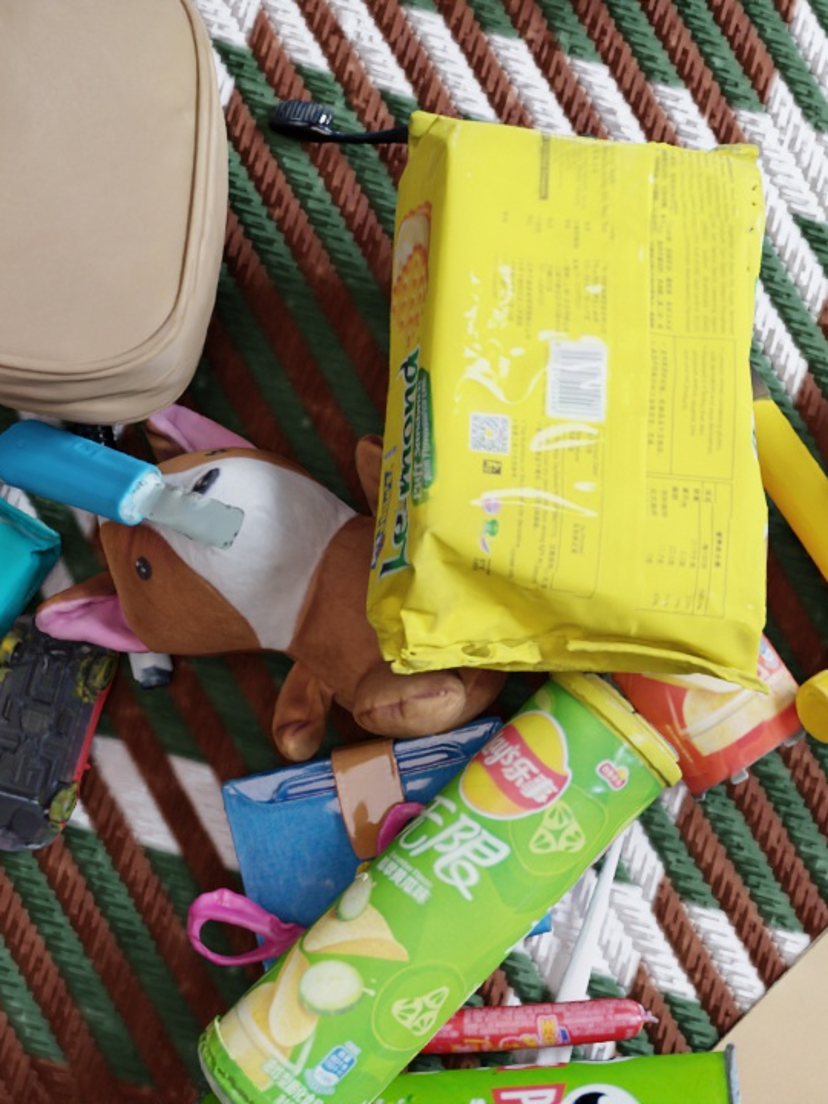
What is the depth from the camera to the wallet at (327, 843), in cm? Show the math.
Edge pixels: (222, 804), (501, 725)
Actual size across the line of sight ≈ 13.2 cm
Apparent size = √((501 - 222)² + (804 - 725)²) = 290 px
Focal length ≈ 1410 px
Distance from the camera = focal length × actual size / apparent size = 1410 × 13.2 / 290 = 64.2 cm
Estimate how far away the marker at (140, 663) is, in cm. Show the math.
Edge pixels: (111, 426), (138, 688)
Actual size across the line of sight ≈ 12.2 cm
Apparent size = √((138 - 111)² + (688 - 426)²) = 263 px
Distance from the camera = focal length × actual size / apparent size = 1410 × 12.2 / 263 = 65.4 cm
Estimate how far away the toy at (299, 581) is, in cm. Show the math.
Edge pixels: (99, 521), (472, 718)
Actual size across the line of sight ≈ 18.0 cm
Apparent size = √((472 - 99)² + (718 - 521)²) = 422 px
Distance from the camera = focal length × actual size / apparent size = 1410 × 18.0 / 422 = 60.1 cm
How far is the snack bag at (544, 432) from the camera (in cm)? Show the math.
Edge pixels: (566, 135), (566, 671)
Actual size across the line of sight ≈ 21.6 cm
Apparent size = 671 - 135 = 536 px
Distance from the camera = focal length × actual size / apparent size = 1410 × 21.6 / 536 = 56.8 cm
